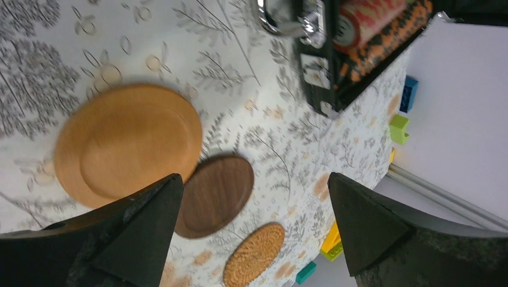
end effector tip to the woven coaster at (256, 252) distance (cm):
23.2
end effector tip to the orange coaster at (129, 142) distance (cm):
8.0
